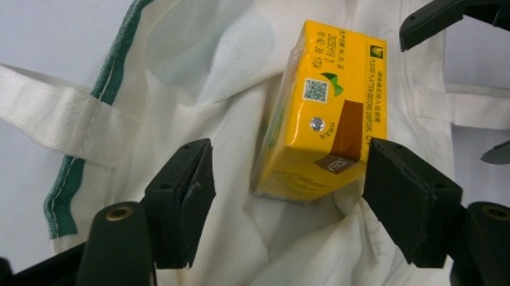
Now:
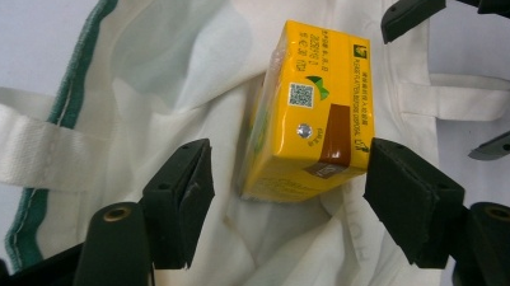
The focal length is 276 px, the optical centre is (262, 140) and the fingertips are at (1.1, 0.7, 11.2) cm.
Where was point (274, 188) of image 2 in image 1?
[286, 183]
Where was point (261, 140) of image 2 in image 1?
[276, 135]
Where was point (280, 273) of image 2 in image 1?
[295, 267]
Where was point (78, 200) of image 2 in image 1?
[107, 176]
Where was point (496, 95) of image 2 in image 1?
out of view
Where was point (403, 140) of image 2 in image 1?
[419, 143]
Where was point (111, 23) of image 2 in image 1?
[150, 12]
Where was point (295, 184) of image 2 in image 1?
[307, 180]
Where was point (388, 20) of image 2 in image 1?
[406, 29]
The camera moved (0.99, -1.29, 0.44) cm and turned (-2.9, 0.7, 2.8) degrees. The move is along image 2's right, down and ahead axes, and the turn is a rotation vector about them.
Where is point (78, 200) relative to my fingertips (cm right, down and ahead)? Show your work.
Same point in image 1: (107, 176)
Lens distortion: small
With the camera's turn undone = (107, 176) rotated by (2.9, -0.7, -2.8) degrees = (105, 170)
Parallax in y = 170 - 200 = -30 px
Pixels from centre = 170 - 140 = 30 px
Depth = (focal length * move down - pixels from centre * move ahead) / parallax = (276 * (-1.29) - 30 * 0.44) / (-30) = (-356.04 - 13.2) / (-30) = -369.24 / (-30) = 12.3 cm
Right of the camera = (x - centre x) * depth / focal length = (78 - 262) * 12.3 / 276 = -8.2 cm
Down from the camera = (y - centre y) * depth / focal length = (200 - 140) * 12.3 / 276 = 2.7 cm
Offset = (right, down, depth) - fingertips = (-8.2, 2.7, 12.3) - (1.1, 0.7, 11.2) = (-9.3, 2.0, 1.1) cm
Would closing now pinch that exact spot? no
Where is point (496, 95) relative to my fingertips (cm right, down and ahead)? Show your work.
Same point in image 1: out of view, so can't triangulate
Estimated depth: about 18.9 cm
Right of the camera: about 16.3 cm
Down from the camera: about -3.1 cm
Offset = (right, down, depth) - fingertips = (16.3, -3.1, 18.9) - (1.1, 0.7, 11.2) = (15.2, -3.8, 7.7) cm
Would closing now pinch that exact spot? no
